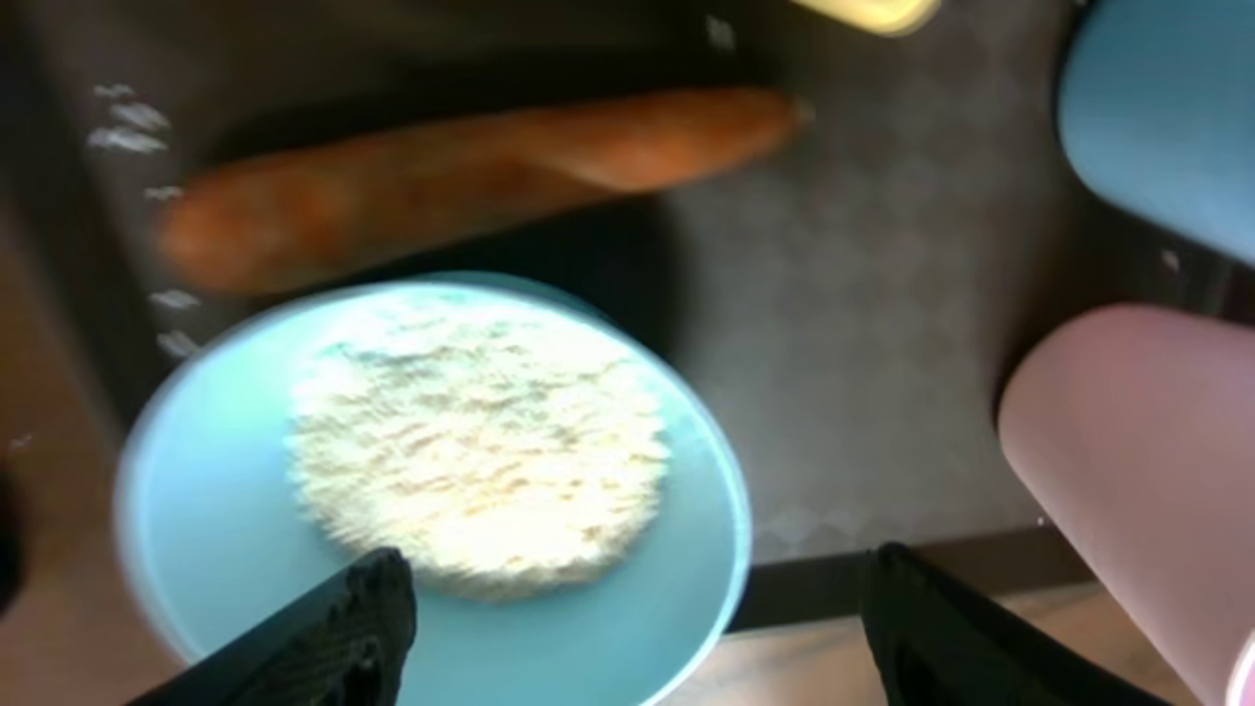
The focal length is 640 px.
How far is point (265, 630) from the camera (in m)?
0.068
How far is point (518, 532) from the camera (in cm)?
17.9
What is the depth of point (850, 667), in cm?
22.3
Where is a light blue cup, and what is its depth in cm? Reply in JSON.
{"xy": [595, 646], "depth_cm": 16.8}
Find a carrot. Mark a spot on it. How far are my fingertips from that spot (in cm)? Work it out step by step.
Where the fingertips would meet: at (625, 579), depth ~ 9.5 cm
Carrot: at (295, 216), depth ~ 11.8 cm
Ahead = object depth - fingertip depth = 11.8 - 9.5 = 2.3 cm
Right of the fingertips ~ -6.2 cm
Down from the fingertips ~ -5.9 cm
Distance = sqrt(ahead**2 + right**2 + down**2) = sqrt(2.3**2 + (-6.2)**2 + (-5.9)**2) = 8.9 cm
